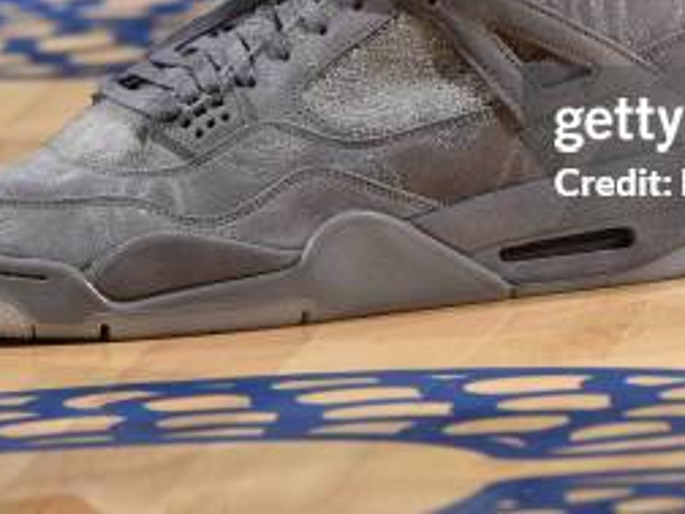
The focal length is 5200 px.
[request] distance from camera to the grey sneaker at (335, 134), in cm? A rough figure will do. Spell it out.
[reply] one hundred seventy-two centimetres
